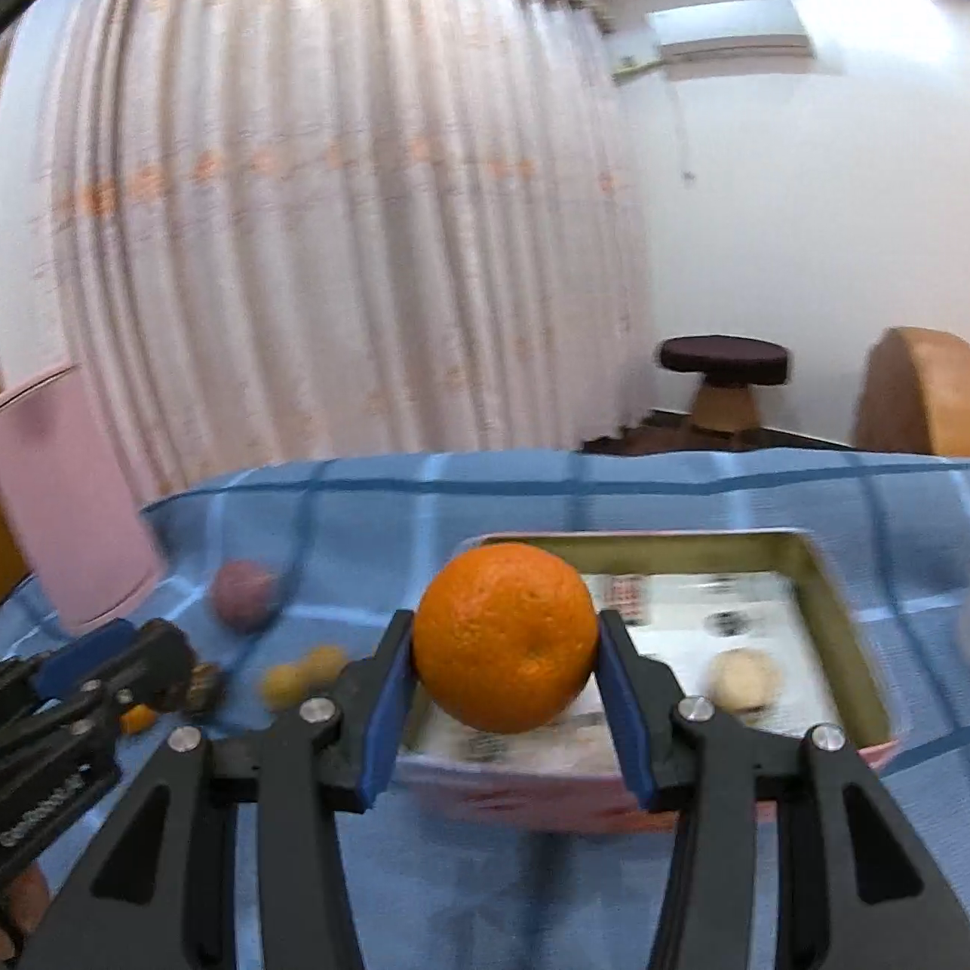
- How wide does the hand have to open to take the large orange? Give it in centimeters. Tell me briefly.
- Best guess: 4.3 centimeters.
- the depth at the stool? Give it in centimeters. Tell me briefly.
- Around 165.0 centimeters.
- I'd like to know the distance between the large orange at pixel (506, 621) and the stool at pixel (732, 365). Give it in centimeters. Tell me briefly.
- About 190.5 centimeters.
